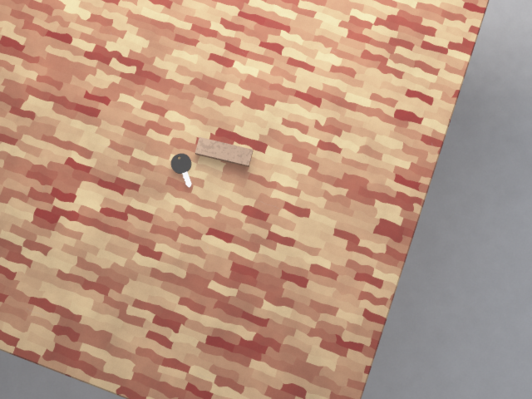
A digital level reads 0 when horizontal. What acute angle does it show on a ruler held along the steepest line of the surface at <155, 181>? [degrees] 0
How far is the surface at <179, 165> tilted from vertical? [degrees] 90
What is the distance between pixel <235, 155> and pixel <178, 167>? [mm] 76
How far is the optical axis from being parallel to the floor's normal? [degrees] 11
